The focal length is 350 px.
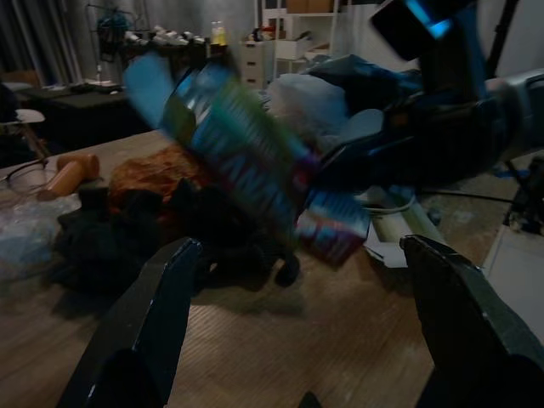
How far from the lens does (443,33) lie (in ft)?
0.64

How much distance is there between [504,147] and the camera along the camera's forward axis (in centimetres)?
21.7

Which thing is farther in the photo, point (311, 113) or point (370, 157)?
point (311, 113)

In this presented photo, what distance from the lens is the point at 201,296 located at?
0.31 m

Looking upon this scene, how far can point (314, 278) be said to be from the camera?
340 millimetres

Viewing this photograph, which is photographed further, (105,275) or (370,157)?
(105,275)

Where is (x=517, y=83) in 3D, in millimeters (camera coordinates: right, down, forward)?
(154, -76, 220)

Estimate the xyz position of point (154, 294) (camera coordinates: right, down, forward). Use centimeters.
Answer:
(-2.6, 2.0, 7.4)

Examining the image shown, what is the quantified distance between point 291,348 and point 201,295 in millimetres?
99

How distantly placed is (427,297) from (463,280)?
1.7 centimetres

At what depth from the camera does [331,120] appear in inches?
19.67

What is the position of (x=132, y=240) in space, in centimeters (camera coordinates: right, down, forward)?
(-12.6, 3.3, 30.3)

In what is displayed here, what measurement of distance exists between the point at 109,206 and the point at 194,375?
0.18 meters

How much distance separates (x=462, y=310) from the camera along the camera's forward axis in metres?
0.07

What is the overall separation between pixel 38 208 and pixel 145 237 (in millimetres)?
143

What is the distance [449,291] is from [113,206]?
31.8 centimetres

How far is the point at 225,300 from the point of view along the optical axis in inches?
12.16

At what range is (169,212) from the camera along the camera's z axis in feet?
1.10

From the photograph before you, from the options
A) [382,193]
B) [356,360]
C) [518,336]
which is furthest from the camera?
[382,193]

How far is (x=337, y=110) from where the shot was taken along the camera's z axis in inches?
19.66

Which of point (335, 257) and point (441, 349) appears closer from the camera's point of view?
point (441, 349)

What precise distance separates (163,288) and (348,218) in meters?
0.15

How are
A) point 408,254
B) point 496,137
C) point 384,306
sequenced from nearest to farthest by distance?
point 408,254 → point 496,137 → point 384,306
